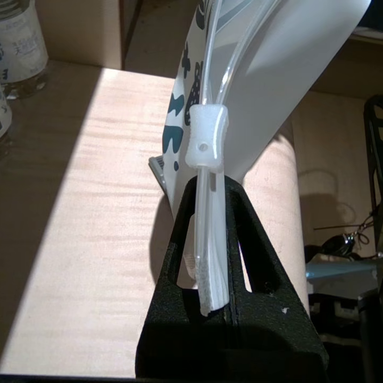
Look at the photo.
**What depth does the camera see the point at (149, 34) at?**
It's 1.539 m away.

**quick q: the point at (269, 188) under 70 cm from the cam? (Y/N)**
Y.

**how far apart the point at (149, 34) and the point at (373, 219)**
Close to 1.349 m.

